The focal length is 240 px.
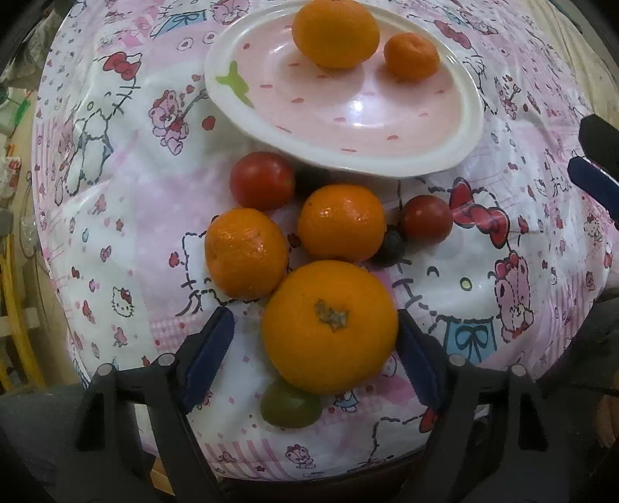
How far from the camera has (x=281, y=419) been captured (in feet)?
0.31

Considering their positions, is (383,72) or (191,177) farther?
(383,72)

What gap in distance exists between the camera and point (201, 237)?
122 millimetres

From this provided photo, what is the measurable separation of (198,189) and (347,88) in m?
0.12

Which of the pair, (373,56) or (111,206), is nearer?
(111,206)

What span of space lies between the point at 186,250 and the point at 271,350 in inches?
2.79

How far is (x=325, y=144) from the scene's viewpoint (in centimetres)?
12.3

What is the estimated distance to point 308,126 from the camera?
5.17 inches

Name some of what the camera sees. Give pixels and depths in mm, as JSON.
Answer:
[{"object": "green grape", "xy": [290, 404], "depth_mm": 95}, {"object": "white plate", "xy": [460, 143], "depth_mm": 116}]

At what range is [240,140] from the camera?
0.13m

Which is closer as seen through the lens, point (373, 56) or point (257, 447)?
point (257, 447)

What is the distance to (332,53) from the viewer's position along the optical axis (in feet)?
0.39

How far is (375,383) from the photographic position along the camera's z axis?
115 mm

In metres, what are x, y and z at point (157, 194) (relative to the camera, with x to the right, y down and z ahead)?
(-0.091, -0.032, 0.118)

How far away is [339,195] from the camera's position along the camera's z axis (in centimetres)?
10.5

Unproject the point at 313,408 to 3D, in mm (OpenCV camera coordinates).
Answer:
(1, 78, 98)

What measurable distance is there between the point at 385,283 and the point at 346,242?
41 mm

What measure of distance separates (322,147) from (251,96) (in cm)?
6.1
